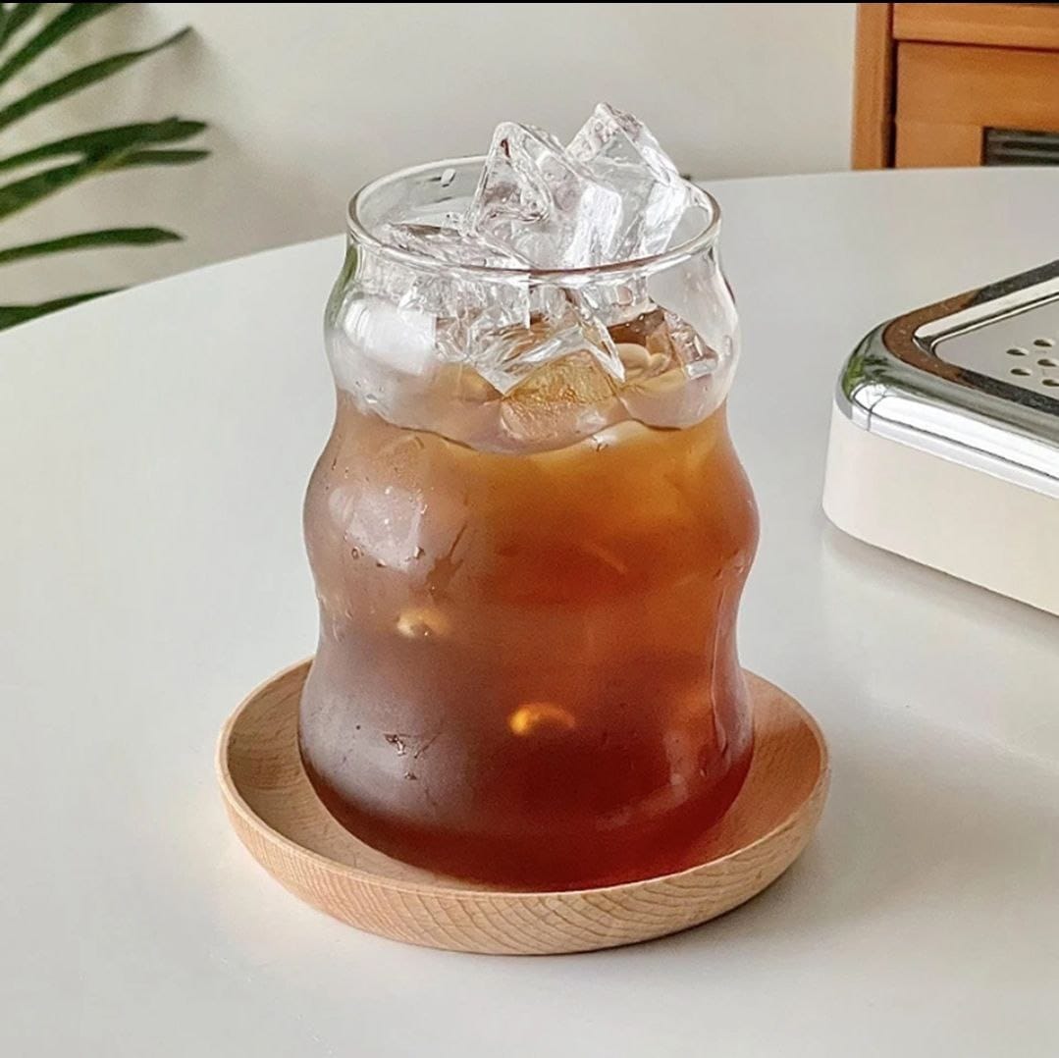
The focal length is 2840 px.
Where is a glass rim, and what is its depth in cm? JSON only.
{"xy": [521, 272], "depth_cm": 46.8}
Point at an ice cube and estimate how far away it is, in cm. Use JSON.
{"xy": [633, 179], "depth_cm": 51.1}
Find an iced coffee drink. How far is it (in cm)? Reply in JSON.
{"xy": [533, 519], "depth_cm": 48.3}
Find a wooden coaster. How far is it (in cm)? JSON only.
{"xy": [497, 911], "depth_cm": 47.9}
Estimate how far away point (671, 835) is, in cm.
50.3
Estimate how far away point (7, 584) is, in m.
0.62
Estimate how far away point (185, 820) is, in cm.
53.0
